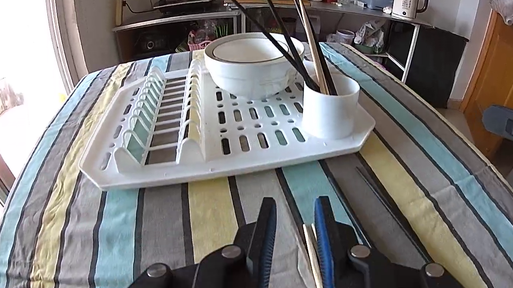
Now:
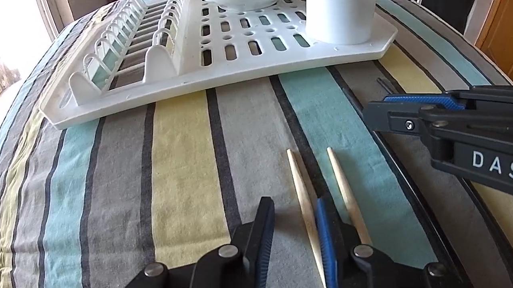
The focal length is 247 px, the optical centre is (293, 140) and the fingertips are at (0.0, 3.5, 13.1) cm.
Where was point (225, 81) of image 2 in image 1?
[243, 171]
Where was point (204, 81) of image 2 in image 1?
[226, 171]
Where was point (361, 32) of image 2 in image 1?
[345, 126]
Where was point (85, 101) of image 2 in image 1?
[126, 170]
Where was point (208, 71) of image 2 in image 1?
[229, 161]
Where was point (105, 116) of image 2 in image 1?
[146, 187]
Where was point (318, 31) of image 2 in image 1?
[311, 128]
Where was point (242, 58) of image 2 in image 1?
[254, 151]
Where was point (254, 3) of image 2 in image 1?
[261, 95]
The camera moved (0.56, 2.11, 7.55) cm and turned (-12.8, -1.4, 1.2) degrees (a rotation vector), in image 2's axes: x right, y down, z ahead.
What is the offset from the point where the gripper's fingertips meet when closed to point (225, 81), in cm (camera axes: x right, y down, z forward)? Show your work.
Match in image 1: (243, 171)
Lens distortion: too large to triangulate
Depth by eye ~ 17.7 cm
Right of the camera ~ -5.1 cm
Down from the camera ~ -4.5 cm
Offset = (right, down, depth) - fingertips = (-5.1, -4.5, 17.7) - (0.0, 3.5, 13.1) = (-5.1, -8.0, 4.6) cm
Is that point where the fingertips would close? no
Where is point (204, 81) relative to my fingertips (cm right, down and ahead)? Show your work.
Match in image 1: (226, 171)
Lens distortion: too large to triangulate
Depth by eye ~ 17.1 cm
Right of the camera ~ -6.6 cm
Down from the camera ~ -4.4 cm
Offset = (right, down, depth) - fingertips = (-6.6, -4.4, 17.1) - (0.0, 3.5, 13.1) = (-6.6, -7.9, 4.0) cm
Is that point where the fingertips would close? no
